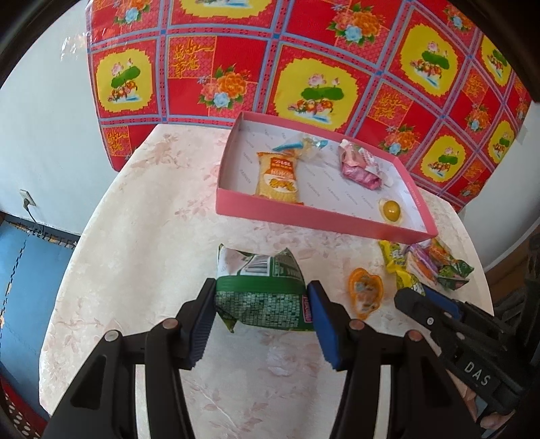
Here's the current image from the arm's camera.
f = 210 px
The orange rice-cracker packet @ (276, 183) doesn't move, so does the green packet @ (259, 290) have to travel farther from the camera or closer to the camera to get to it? farther
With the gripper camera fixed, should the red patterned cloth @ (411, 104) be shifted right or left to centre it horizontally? left
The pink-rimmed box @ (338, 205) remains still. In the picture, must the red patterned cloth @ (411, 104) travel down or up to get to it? down
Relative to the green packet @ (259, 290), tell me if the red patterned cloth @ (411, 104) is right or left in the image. right
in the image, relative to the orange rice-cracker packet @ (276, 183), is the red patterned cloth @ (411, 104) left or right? right
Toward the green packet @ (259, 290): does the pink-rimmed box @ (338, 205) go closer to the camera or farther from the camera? closer
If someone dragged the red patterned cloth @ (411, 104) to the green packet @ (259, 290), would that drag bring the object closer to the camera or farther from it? closer
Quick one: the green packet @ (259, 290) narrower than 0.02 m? no
